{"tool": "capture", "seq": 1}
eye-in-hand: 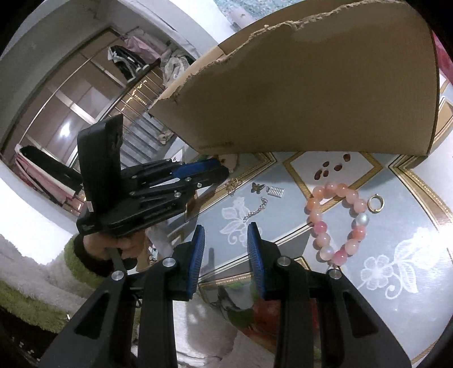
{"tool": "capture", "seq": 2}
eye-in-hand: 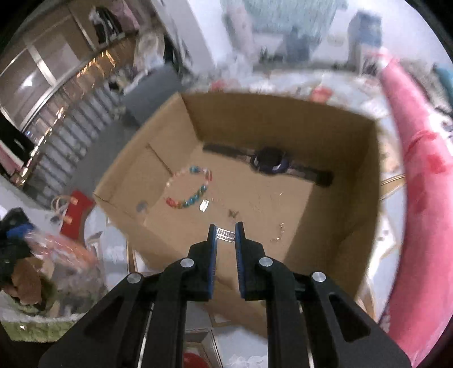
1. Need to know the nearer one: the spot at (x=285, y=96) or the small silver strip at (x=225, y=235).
The spot at (x=285, y=96)
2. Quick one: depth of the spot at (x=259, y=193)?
24.0cm
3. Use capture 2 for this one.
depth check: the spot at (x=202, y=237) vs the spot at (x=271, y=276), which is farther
The spot at (x=202, y=237)
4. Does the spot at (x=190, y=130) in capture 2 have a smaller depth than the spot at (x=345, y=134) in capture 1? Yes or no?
No
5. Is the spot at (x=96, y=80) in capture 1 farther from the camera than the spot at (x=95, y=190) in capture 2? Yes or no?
Yes
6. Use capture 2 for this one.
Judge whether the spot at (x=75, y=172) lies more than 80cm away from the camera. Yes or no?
Yes
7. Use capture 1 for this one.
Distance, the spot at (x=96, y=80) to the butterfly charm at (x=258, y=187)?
303.2cm
